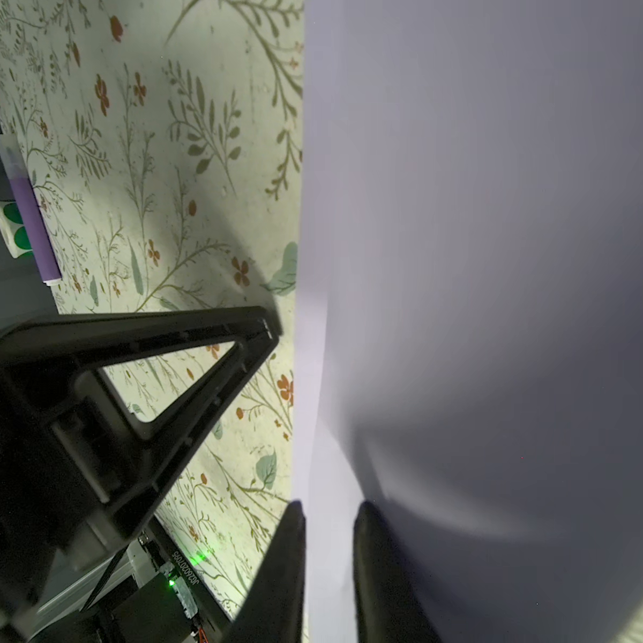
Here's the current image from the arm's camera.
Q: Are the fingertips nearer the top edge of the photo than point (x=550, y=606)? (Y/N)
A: Y.
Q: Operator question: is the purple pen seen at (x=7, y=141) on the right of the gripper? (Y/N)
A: N.
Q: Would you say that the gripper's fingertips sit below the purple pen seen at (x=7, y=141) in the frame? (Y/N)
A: Y.
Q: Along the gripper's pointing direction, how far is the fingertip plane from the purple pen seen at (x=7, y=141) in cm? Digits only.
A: 29.7
